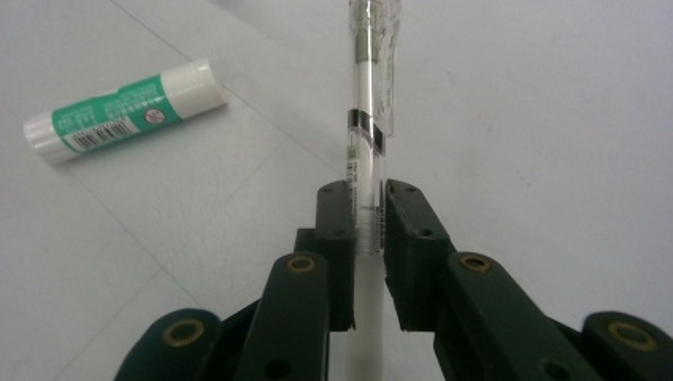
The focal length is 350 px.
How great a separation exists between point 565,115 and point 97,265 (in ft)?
0.846

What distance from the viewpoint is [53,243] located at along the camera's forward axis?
0.175m

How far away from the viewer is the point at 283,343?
50mm

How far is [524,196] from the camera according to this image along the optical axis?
0.573 feet

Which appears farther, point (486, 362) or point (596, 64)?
point (596, 64)

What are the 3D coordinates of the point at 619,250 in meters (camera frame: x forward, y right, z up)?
(0.165, 0.137, -0.029)

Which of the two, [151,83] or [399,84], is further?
[399,84]

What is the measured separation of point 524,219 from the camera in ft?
0.561

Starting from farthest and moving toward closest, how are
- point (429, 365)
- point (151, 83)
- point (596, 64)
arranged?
point (596, 64) → point (151, 83) → point (429, 365)

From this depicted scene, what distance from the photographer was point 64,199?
7.19 inches

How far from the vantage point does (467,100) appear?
0.633 ft

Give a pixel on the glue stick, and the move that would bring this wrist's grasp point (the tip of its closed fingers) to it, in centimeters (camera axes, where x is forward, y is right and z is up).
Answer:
(123, 111), offset (5.9, -11.5, 4.6)

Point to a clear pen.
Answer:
(365, 119)

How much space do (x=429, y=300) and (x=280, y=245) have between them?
109mm

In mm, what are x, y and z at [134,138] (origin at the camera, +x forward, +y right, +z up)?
(192, -113, 29)

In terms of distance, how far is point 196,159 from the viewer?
0.187 meters

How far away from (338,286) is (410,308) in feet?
0.051

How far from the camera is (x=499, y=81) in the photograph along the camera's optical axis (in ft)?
0.643

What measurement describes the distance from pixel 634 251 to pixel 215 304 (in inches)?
7.94
